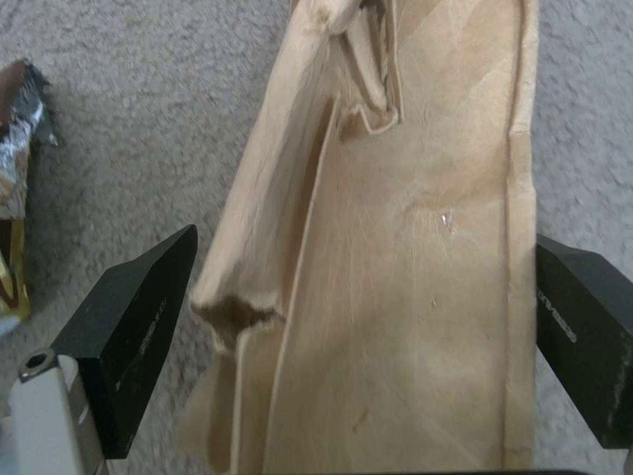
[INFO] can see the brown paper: Y
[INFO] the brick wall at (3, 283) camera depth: No brick wall in this image
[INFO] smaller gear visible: N
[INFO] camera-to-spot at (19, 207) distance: 116 millimeters
